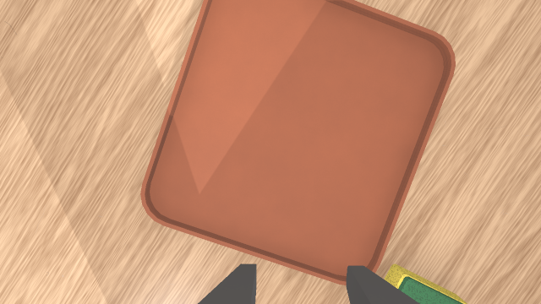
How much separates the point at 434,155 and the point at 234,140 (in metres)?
0.159

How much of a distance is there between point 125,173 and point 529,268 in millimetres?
335

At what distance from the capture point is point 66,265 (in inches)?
8.75

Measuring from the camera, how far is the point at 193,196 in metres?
0.219

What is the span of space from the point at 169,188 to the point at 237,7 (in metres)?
0.146

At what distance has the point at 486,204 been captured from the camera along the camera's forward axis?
0.752 feet

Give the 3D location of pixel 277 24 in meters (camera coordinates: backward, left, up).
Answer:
(-0.212, -0.005, 0.096)

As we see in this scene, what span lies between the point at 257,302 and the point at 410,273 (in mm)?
123

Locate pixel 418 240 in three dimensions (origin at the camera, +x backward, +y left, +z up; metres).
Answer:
(-0.229, -0.120, -0.071)

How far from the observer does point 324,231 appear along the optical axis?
223 millimetres

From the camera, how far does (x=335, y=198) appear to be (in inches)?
8.74

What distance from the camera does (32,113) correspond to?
0.702 feet

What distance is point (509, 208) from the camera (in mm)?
230

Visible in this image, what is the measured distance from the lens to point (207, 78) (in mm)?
213

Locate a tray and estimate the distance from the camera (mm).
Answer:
(297, 130), 218 mm
